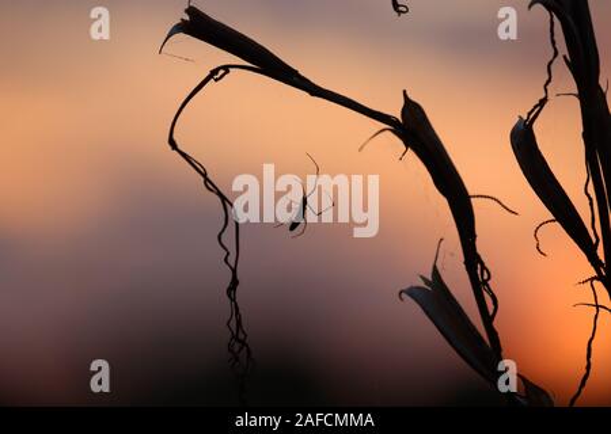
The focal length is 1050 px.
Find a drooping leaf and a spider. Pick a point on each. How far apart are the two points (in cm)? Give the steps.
Drooping leaf: pixel (550, 187), depth ≈ 26.6 cm
Spider: pixel (304, 206), depth ≈ 26.7 cm
Gap in the image plane ≈ 6.2 cm
Depth gap = 26.7 − 26.6 = 0.1 cm
Distance = √(gap in the image plane² + depth gap²) = √(6.2² + 0.1²) = 6.2 cm
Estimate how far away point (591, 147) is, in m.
0.263
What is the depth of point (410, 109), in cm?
25.2
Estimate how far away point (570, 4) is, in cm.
25.9
